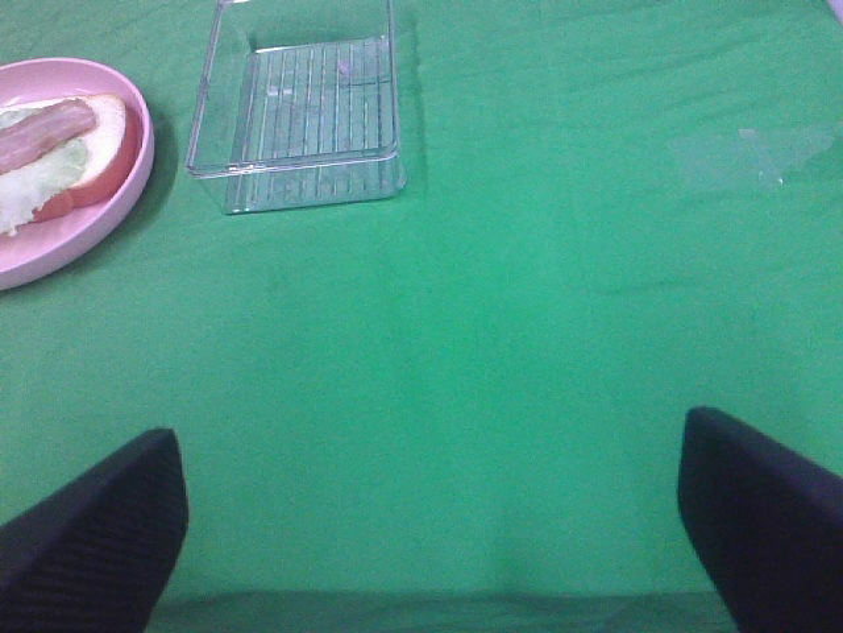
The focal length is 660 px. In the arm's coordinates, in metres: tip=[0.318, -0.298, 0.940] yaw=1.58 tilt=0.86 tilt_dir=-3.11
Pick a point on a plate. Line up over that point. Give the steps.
Plate: pixel (133, 173)
Spot straight below the gripper: (425, 578)
Gap right in the image ≈ -0.187 m
Gap up in the image ≈ 0.246 m
Image right, in the arm's axes = (cos(yaw), sin(yaw)) = (cos(1.58), sin(1.58)) = (-0.009, 1.000)
Image up, in the arm's axes = (-sin(yaw), cos(yaw)) = (-1.000, -0.009)
Move = gap right × image right + gap up × image up = -0.187 × (-0.009, 1.000) + 0.246 × (-1.000, -0.009) = (-0.244, -0.189) m
Goal = tip + move = (0.318, -0.298) + (-0.244, -0.189) = (0.074, -0.487) m
Distance to move = √((-0.244)² + (-0.189)²) = 0.309 m
Lined up before moving (within 0.02 m)? 0.309 ≥ 0.02, so no
